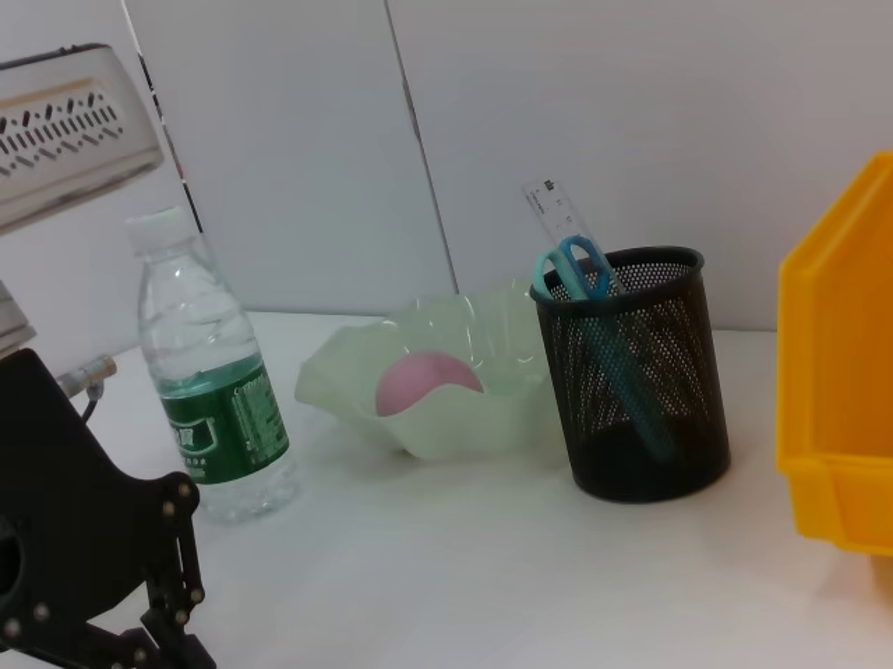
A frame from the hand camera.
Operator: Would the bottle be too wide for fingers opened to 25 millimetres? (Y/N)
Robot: Y
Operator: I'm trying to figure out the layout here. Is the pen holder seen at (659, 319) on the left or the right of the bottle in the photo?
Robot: right
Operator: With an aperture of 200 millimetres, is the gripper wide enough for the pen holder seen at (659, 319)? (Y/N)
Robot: Y
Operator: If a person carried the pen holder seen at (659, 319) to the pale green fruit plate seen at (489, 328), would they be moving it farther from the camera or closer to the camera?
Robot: farther
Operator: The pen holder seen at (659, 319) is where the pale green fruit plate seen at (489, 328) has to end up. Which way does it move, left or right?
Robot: right
